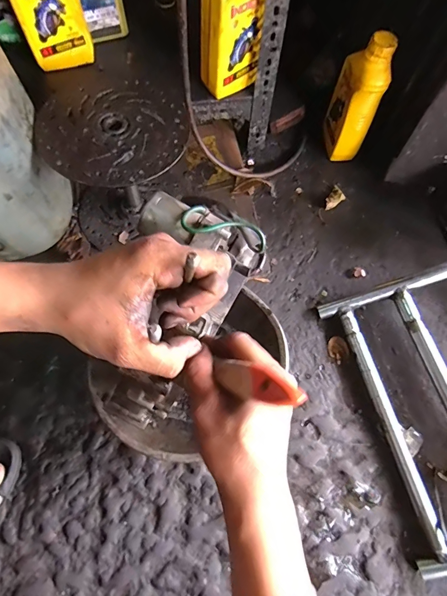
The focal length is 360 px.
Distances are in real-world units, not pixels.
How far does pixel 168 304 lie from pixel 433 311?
593 mm

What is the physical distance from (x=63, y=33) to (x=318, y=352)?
70.6 centimetres

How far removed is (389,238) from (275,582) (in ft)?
2.122

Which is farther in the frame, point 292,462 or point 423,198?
point 423,198

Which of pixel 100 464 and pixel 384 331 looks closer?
pixel 100 464

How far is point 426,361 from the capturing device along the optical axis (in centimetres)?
57.6

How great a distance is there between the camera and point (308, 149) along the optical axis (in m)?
0.793

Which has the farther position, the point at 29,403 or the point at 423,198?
the point at 423,198

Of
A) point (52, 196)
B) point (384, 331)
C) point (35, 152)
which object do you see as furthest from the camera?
point (384, 331)

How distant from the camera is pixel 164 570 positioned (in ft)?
1.626

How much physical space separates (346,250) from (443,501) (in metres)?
0.440

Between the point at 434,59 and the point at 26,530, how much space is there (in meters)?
0.916

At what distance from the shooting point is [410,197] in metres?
0.757

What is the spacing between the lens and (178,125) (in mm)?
530

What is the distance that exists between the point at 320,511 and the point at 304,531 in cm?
3.6

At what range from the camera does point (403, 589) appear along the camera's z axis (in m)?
0.493

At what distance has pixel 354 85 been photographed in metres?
0.627

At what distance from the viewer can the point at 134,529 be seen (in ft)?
1.680

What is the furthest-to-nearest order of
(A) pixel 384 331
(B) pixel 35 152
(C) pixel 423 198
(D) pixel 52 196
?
(C) pixel 423 198 → (A) pixel 384 331 → (D) pixel 52 196 → (B) pixel 35 152

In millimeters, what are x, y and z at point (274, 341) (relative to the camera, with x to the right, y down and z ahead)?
(77, 65, 539)

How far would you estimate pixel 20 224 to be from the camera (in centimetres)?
54.7

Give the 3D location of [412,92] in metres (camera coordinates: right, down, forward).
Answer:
(0.318, -0.344, 0.602)

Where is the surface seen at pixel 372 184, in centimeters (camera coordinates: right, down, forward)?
(31.4, -23.9, 75.5)
